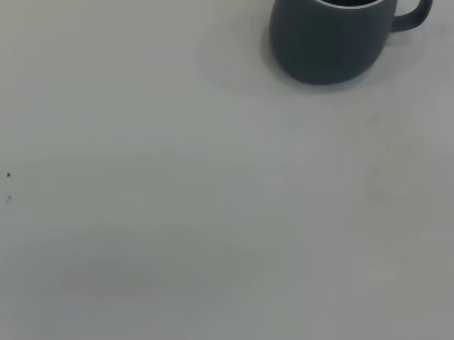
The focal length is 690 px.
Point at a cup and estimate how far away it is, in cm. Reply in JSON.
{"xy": [336, 35], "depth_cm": 52.1}
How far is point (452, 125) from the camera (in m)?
0.557
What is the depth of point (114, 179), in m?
0.559
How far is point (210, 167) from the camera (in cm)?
55.7
